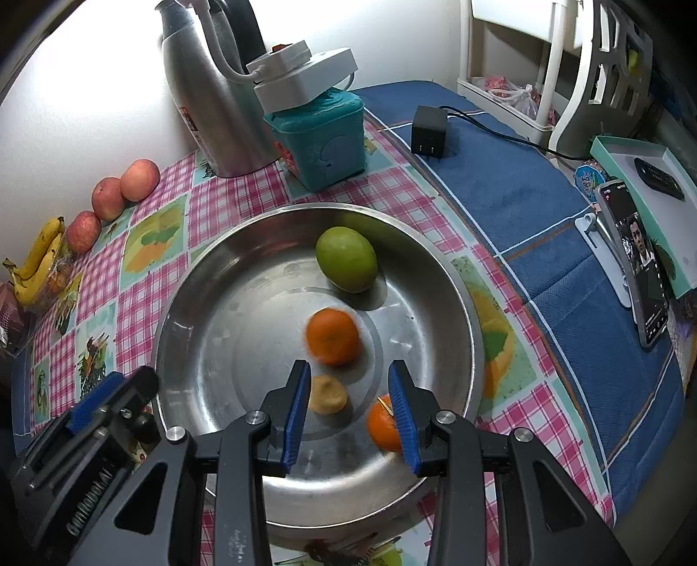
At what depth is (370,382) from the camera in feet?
0.558

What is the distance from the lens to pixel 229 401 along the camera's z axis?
175 mm

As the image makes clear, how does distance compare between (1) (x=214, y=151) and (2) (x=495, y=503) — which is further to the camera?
(1) (x=214, y=151)

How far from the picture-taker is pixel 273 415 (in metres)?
0.077

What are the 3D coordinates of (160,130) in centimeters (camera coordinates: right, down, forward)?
(-30.8, -27.8, 29.3)

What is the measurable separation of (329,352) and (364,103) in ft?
1.258

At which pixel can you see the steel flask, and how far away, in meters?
[218, 100], 0.198 meters

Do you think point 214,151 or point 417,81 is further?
point 417,81

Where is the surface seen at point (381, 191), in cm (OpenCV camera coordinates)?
(3.3, -10.4, 24.2)

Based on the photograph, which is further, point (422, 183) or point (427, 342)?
point (422, 183)

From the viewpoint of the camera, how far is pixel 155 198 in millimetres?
309

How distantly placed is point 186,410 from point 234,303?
0.096m

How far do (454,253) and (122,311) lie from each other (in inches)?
13.84

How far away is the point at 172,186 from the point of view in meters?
0.311

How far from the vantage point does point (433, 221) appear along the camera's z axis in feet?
0.716

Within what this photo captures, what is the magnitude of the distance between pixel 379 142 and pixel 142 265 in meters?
0.323

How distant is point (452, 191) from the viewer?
23.1 cm

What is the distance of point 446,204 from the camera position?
22.5 centimetres
